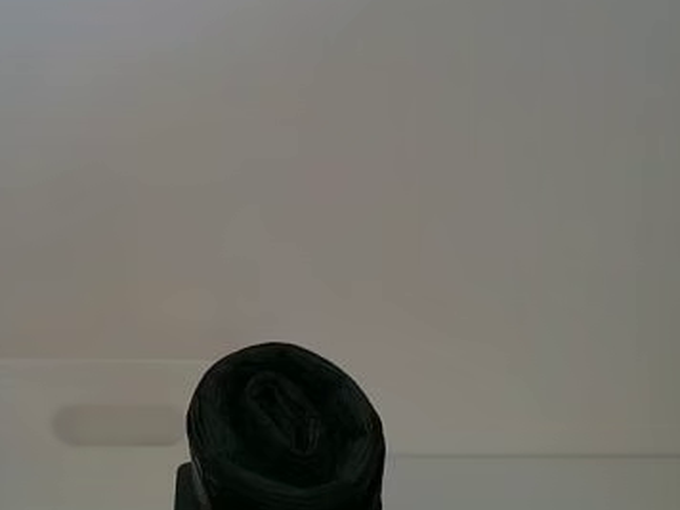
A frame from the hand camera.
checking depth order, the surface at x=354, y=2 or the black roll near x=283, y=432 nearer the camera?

The black roll near x=283, y=432, I think.

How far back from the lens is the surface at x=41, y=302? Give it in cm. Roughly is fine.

Its depth is about 47 cm.

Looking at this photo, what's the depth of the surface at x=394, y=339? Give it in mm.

Looks like 515 mm.

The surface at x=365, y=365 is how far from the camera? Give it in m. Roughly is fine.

It's roughly 0.52 m from the lens.

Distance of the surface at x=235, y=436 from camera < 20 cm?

yes

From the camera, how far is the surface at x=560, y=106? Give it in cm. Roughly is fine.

Looks like 46 cm.

